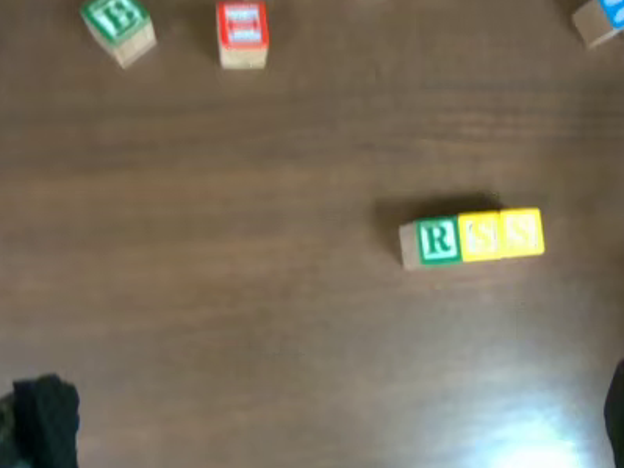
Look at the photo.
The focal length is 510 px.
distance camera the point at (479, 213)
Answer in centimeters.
36.8 centimeters

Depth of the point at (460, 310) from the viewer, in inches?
14.2 inches

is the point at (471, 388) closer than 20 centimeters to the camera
no

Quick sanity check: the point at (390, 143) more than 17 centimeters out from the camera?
yes

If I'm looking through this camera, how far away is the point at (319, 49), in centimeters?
36.0 centimeters

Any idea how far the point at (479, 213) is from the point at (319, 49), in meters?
0.166 meters

